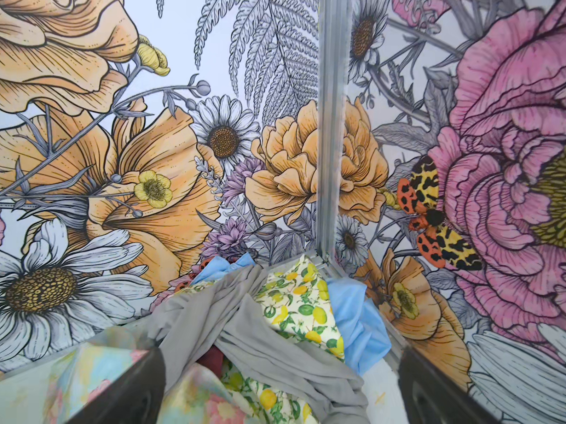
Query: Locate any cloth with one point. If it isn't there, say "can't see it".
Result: [356, 322]
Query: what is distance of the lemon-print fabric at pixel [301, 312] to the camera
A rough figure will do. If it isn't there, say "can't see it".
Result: around 35 cm
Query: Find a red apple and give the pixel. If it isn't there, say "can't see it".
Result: can't see it
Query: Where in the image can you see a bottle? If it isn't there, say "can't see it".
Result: can't see it
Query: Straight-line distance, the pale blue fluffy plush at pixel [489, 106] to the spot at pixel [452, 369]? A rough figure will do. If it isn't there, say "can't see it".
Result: can't see it
